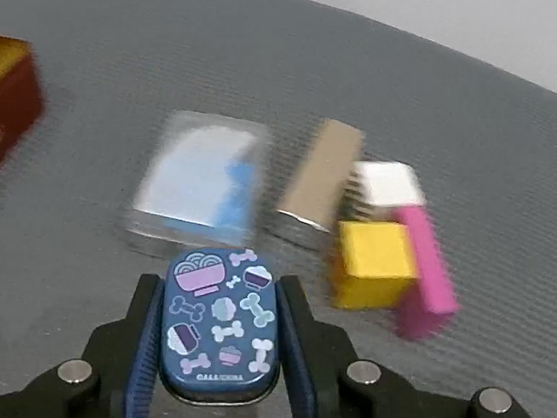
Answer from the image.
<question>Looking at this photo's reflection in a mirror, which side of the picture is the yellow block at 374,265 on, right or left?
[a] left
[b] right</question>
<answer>a</answer>
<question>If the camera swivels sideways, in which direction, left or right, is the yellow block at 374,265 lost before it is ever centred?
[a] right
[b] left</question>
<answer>b</answer>
